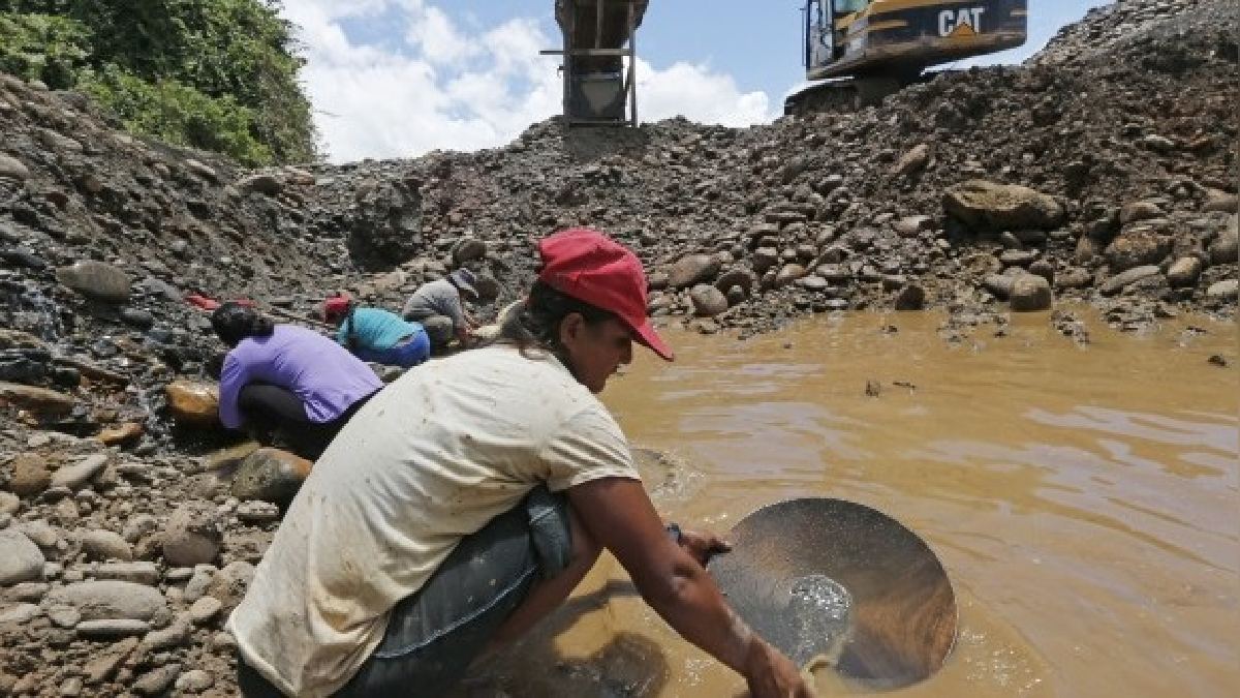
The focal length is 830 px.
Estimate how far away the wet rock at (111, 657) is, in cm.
203.9
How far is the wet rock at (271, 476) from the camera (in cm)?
329.1
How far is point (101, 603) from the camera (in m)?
2.227
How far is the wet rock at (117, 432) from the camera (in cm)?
391.2
